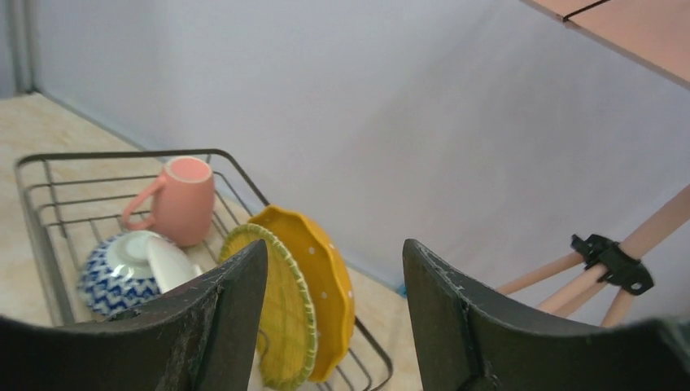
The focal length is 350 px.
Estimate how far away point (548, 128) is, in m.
0.48
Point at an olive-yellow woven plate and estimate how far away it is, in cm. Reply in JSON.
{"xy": [288, 319], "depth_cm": 35.8}
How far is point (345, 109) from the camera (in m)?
0.55
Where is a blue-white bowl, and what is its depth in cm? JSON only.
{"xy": [115, 285], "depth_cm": 36.7}
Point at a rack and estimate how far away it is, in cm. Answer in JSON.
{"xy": [72, 204], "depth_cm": 49.6}
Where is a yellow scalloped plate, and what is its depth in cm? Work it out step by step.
Position in the image: (300, 234)
Opposite edges: (284, 209), (341, 360)
Size in pixels = √((341 - 284)² + (360 - 209)²) = 161 px
True size ≈ 16.0 cm
Depth = focal length × true size / size in pixels = 350 × 16.0 / 161 = 34.8 cm
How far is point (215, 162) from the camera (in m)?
0.65
